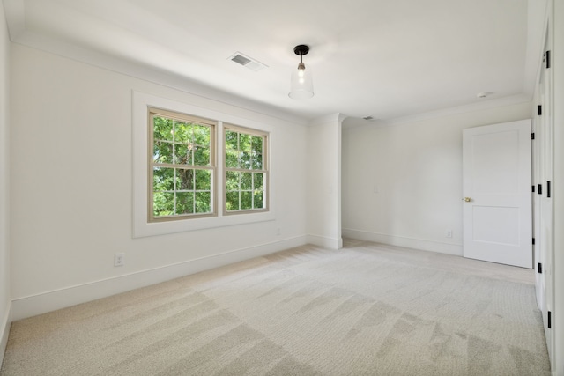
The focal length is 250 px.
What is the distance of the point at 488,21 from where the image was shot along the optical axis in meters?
2.00

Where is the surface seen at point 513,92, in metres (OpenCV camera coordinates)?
(3.20, -1.32, 3.52)

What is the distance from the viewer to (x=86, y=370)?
1562mm

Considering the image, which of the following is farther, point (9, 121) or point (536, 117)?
point (536, 117)

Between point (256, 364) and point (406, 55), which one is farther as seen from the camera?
point (406, 55)

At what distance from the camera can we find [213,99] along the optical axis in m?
3.50

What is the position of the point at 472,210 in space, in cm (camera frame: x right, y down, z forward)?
(296, 35, 394)

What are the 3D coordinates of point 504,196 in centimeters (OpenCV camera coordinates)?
(321, 13, 367)

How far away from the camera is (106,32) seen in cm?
215

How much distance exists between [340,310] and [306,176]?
9.88 feet

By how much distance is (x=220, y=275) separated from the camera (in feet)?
10.5

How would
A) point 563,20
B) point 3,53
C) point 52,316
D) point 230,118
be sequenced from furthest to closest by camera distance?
point 230,118
point 52,316
point 3,53
point 563,20

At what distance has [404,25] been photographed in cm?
205

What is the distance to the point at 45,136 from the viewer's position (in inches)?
88.4

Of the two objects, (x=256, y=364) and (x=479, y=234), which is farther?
(x=479, y=234)

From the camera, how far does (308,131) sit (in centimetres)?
504

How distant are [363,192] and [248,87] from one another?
3.28 metres

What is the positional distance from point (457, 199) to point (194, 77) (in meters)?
4.38

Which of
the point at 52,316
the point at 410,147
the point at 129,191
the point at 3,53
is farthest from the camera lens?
the point at 410,147

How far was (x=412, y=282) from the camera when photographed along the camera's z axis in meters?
2.99

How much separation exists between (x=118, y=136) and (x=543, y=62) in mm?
4126

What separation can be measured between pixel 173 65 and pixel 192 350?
2.69 m

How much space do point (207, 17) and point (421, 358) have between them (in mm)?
2886
